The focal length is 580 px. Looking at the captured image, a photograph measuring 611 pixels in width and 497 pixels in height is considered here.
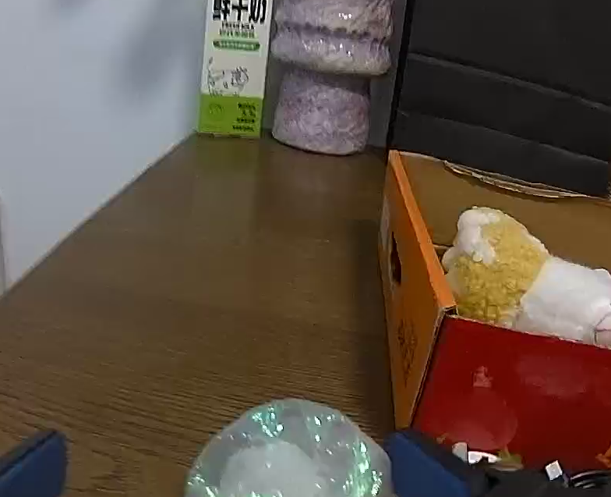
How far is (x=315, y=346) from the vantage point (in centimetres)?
29.9

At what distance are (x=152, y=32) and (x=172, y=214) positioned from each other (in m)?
0.403

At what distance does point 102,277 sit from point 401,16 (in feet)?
1.596

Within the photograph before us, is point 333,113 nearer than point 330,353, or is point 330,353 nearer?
point 330,353

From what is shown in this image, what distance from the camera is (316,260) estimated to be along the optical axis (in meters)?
0.391

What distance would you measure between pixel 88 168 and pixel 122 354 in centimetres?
61.2

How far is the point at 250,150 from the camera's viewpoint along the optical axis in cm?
61.9

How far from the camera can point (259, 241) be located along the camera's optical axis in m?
0.407

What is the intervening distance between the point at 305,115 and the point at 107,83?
30.8 cm

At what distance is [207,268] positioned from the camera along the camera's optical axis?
0.359 m

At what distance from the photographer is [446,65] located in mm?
592

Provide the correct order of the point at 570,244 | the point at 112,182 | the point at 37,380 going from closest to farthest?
the point at 37,380
the point at 570,244
the point at 112,182

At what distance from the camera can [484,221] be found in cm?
35.1

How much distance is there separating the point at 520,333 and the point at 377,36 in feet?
1.559

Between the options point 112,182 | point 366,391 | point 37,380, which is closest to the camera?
point 37,380

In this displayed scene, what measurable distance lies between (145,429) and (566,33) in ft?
1.885

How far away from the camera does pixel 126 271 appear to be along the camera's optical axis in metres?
0.341

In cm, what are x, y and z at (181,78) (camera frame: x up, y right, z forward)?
(22.8, -15.9, 74.1)

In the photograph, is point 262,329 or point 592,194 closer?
point 262,329

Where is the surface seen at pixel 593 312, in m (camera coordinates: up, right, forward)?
(-0.032, 0.159, 0.290)

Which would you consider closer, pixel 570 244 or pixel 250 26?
pixel 570 244

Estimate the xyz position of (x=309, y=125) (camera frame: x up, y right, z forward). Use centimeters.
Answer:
(13.6, 0.6, 63.6)

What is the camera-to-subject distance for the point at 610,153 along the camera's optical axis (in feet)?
1.948
